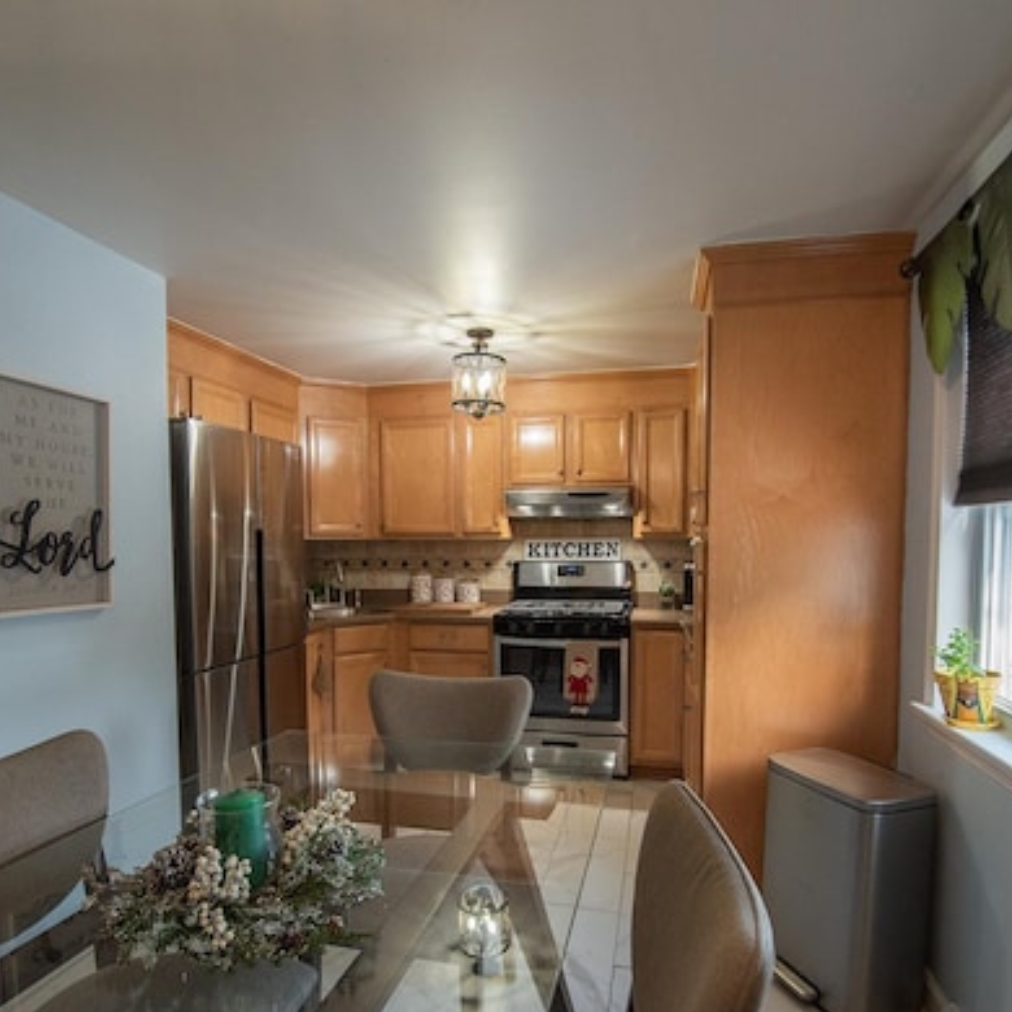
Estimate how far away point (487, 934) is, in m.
1.182
